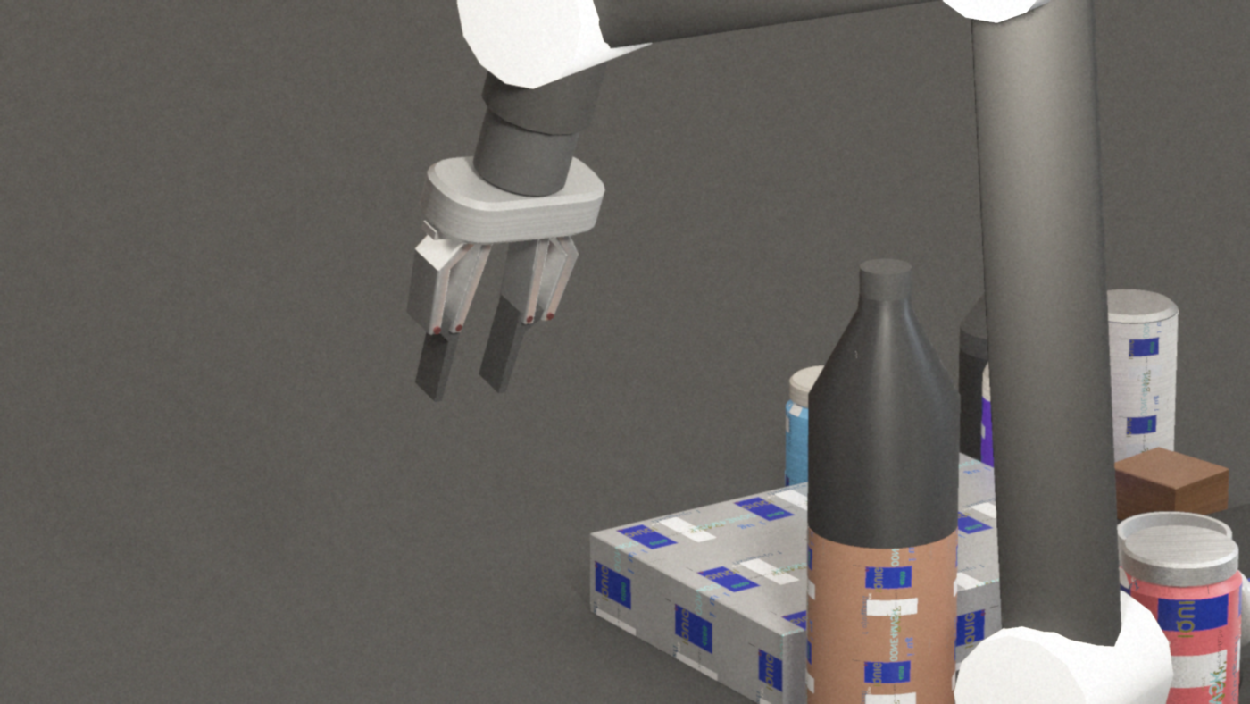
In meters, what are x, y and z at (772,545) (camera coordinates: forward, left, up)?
(3.143, -0.094, -0.122)

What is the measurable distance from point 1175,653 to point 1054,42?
1.500 feet

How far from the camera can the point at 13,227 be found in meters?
3.991

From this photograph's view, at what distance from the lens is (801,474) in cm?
329.3

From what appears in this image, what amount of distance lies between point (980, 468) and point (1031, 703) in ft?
2.086

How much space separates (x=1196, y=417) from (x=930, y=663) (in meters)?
0.706

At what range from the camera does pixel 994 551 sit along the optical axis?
3.131 metres

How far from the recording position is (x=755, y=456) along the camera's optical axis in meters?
3.463

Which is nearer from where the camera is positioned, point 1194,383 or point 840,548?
point 840,548

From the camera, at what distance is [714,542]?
10.329ft

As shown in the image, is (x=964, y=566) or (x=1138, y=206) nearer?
(x=964, y=566)

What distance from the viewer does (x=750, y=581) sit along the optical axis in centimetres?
308.4

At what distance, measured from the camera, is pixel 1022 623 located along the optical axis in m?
2.658

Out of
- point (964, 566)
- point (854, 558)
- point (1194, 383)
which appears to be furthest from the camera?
point (1194, 383)

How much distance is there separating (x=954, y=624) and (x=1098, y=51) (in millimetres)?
1670

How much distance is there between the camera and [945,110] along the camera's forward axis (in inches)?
169.65

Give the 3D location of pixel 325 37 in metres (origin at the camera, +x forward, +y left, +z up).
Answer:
(4.554, 0.275, 0.289)
